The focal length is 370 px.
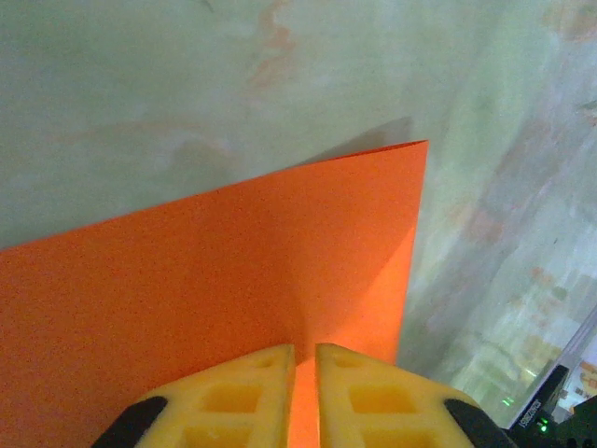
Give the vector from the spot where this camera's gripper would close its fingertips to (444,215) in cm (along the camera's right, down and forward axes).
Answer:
(4.9, -3.3, 2.9)

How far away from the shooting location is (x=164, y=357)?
69 mm

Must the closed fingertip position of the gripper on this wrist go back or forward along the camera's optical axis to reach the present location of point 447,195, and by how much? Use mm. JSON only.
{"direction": "forward", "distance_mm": 26}

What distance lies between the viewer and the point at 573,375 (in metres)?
0.490

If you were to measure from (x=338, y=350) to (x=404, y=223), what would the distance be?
0.043 metres

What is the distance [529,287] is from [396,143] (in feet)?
0.619

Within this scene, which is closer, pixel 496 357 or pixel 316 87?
pixel 316 87

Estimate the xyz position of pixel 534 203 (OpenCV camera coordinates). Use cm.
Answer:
(11.9, -1.0, 18.3)

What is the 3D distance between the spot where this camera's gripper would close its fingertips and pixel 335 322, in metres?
0.011

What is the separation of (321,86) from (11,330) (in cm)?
6.6

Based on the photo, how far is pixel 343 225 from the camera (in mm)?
90

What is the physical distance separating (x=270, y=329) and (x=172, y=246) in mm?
34

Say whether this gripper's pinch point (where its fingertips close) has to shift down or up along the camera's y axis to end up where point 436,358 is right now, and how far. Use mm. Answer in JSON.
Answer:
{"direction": "down", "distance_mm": 30}

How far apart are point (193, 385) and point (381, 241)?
0.200ft

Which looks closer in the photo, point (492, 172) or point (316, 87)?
point (316, 87)

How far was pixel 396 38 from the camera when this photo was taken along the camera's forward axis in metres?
0.083

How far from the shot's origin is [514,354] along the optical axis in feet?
0.851

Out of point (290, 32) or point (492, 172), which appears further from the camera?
point (492, 172)

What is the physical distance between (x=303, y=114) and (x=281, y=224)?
0.023 meters

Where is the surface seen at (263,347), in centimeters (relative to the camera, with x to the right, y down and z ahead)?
(-0.8, 2.9, 8.6)

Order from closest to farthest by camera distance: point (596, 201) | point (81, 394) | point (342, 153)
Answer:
point (81, 394), point (342, 153), point (596, 201)

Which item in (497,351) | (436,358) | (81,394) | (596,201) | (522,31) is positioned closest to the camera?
(81,394)

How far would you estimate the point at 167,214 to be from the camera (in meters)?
0.061

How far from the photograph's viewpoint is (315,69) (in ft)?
0.234

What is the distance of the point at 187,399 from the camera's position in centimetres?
6.4

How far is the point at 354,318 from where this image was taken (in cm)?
10.7

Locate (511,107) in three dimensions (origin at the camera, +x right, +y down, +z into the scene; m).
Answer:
(0.077, -0.042, 0.132)
